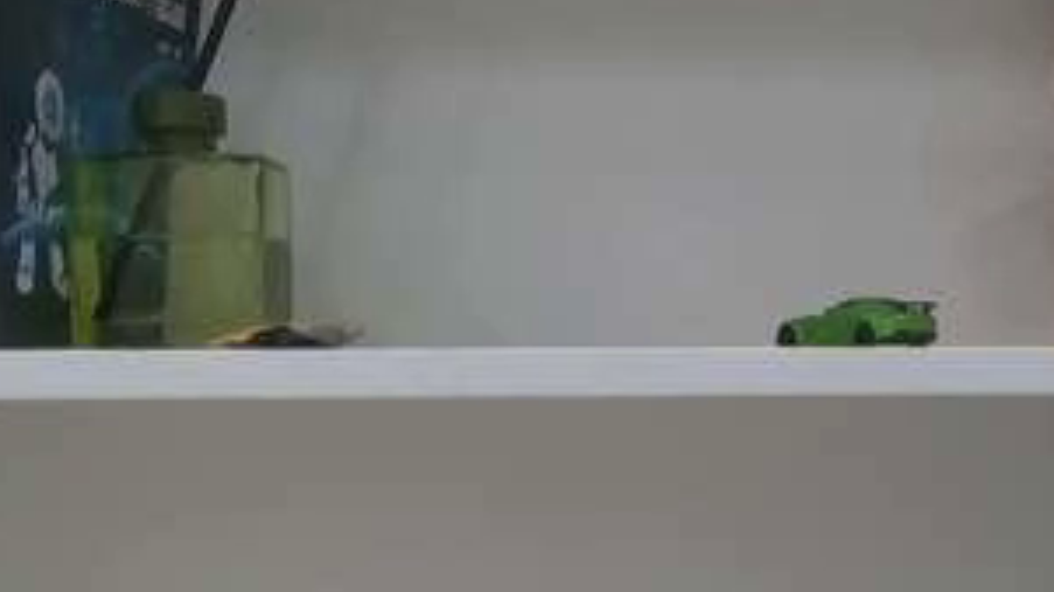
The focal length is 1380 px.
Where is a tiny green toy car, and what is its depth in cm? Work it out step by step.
Position in the image: (856, 317)
Edge pixels: (782, 322), (936, 322)
Span in the image = 936 - 782 = 154 px
True span ~ 7.6 cm
Depth = focal length * true span / span in the image = 1380 * 7.6 / 154 = 68.1 cm
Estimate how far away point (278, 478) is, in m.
0.758
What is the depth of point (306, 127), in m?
0.744
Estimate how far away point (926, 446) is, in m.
0.782
